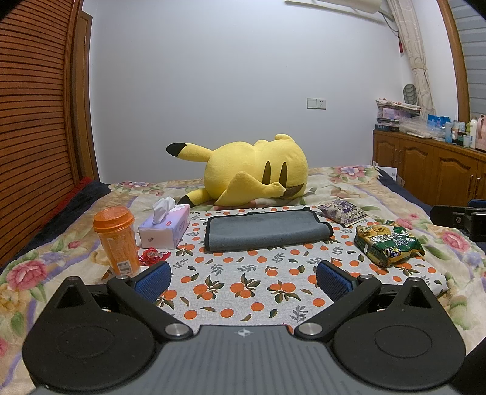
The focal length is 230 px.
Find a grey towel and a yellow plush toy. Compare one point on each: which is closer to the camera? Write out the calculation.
Grey towel: at (250, 231), depth ≈ 54.2 cm
Yellow plush toy: at (242, 172), depth ≈ 69.3 cm
Compare the depths: 54.2 < 69.3
Answer: grey towel
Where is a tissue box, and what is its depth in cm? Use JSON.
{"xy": [164, 235], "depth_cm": 49.5}
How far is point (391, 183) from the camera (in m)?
0.974
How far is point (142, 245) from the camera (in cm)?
50.6
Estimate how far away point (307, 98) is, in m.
1.686
